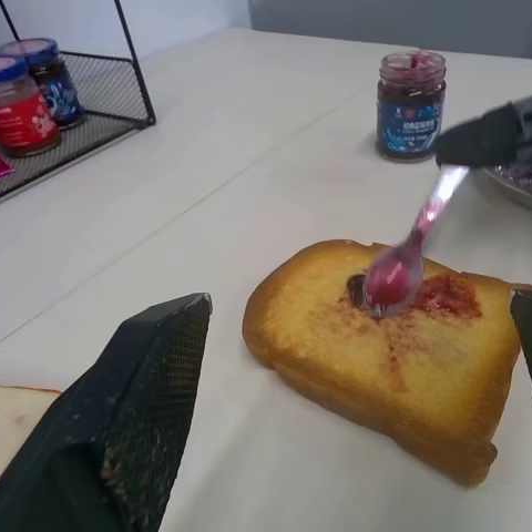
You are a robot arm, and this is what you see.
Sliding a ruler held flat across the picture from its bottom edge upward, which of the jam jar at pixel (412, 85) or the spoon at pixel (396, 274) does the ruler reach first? the spoon
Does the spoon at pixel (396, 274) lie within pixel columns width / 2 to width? yes
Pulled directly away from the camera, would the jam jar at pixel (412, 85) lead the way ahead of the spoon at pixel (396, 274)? yes
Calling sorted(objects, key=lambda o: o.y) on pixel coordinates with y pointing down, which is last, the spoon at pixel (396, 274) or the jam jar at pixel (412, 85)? the spoon
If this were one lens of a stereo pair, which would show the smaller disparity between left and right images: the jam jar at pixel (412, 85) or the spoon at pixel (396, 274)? the jam jar
